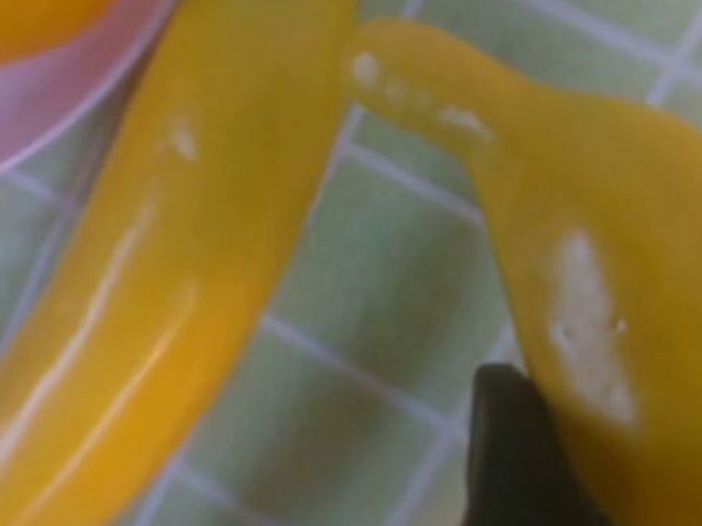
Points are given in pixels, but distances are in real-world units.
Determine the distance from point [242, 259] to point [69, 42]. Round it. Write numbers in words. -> Six centimetres
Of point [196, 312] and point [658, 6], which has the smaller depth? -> Point [196, 312]
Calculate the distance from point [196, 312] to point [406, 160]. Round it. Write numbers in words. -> Six centimetres
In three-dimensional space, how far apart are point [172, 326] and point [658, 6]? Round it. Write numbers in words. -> Eleven centimetres
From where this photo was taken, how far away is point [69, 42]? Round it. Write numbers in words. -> Seventeen centimetres
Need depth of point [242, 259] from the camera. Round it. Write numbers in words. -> Fifteen centimetres
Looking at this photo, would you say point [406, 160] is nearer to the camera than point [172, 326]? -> No
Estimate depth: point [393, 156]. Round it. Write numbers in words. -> Eighteen centimetres
